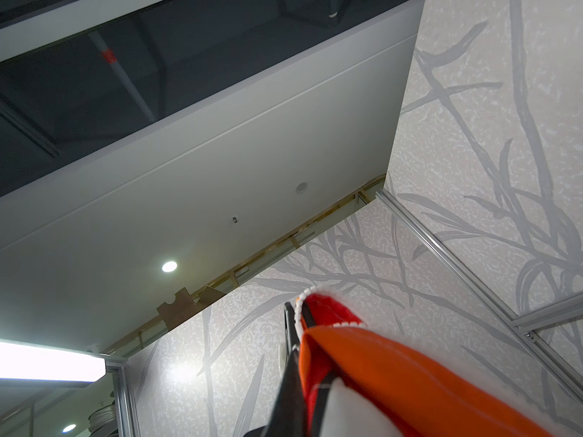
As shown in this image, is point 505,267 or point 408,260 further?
point 408,260

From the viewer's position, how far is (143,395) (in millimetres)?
746

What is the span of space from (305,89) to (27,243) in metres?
1.95

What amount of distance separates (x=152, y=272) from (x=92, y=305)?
504 millimetres

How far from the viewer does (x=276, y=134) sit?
1.91 meters

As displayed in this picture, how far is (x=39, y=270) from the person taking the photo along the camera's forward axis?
168.6 cm

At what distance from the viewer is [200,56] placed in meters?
1.99

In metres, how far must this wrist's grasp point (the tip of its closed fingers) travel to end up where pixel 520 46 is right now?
0.57

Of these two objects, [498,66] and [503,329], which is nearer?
[498,66]

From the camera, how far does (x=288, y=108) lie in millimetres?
1807

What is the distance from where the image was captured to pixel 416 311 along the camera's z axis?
72.2 centimetres

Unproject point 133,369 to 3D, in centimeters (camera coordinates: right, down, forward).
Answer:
(-48.9, 44.1, 78.9)

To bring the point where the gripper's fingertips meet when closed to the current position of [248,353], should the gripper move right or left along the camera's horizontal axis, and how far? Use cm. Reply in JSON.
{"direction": "left", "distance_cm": 13.2}

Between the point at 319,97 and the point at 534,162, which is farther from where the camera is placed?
the point at 319,97

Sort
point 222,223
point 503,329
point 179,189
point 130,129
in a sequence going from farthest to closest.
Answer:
point 222,223
point 179,189
point 130,129
point 503,329

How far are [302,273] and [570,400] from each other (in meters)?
0.74

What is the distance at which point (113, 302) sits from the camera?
2.22 meters

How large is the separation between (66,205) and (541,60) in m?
2.04

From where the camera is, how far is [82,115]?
1774 millimetres

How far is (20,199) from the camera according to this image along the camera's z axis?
1.37 m

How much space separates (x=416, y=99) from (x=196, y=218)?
1835 millimetres

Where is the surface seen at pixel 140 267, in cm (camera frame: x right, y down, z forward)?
(-123.8, 37.8, 210.1)

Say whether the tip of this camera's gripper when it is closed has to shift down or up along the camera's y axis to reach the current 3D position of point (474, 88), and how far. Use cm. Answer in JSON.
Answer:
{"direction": "up", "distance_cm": 29.7}

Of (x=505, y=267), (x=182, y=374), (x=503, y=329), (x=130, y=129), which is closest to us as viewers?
(x=505, y=267)

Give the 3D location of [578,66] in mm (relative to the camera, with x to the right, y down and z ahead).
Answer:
(422, -209, 342)

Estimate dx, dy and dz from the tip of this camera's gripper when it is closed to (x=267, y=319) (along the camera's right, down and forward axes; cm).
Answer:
(-7.9, 25.1, 69.4)

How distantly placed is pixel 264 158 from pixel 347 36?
986 millimetres
